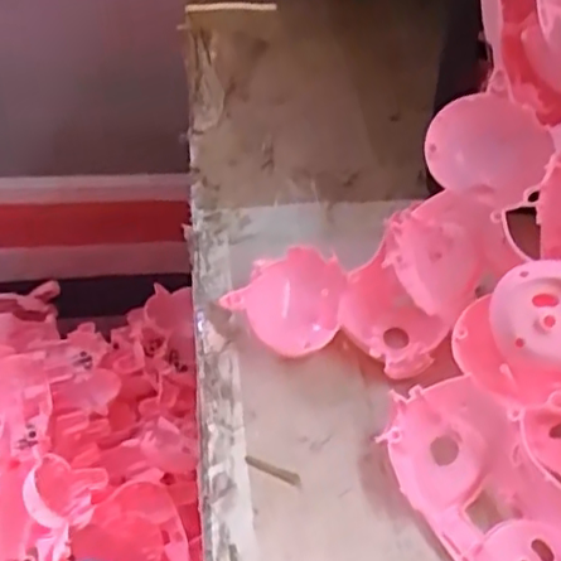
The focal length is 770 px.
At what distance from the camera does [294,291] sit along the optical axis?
0.468 m

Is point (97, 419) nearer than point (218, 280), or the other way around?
point (218, 280)

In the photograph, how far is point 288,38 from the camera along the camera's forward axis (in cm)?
71.1

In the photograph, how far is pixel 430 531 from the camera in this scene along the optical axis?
372mm

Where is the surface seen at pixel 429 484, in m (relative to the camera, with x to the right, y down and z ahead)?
(0.077, 0.105, 0.390)

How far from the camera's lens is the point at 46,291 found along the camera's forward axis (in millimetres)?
1128

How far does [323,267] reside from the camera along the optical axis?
0.472 metres

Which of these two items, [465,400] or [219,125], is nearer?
[465,400]

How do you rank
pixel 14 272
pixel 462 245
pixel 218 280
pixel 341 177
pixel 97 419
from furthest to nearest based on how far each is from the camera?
pixel 14 272 → pixel 97 419 → pixel 341 177 → pixel 218 280 → pixel 462 245

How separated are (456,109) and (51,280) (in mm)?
848

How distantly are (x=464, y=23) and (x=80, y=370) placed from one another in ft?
2.167

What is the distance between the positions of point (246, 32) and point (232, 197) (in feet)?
0.703

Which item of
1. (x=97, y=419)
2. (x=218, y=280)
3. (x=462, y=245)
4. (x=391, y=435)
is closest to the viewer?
(x=391, y=435)

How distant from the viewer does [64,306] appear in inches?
47.45

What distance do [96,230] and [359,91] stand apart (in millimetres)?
588

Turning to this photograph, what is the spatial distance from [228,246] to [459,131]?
0.185m

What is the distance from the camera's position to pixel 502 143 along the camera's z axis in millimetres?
426

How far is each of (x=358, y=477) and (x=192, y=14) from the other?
1.645 ft

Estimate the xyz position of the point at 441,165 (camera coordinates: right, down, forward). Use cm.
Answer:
(9.1, -6.5, 43.2)

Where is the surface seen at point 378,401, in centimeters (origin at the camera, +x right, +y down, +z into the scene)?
(5.6, 6.9, 43.0)

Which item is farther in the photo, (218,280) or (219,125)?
(219,125)

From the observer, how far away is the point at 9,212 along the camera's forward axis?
107.2cm

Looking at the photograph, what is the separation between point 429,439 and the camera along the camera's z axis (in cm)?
39.9
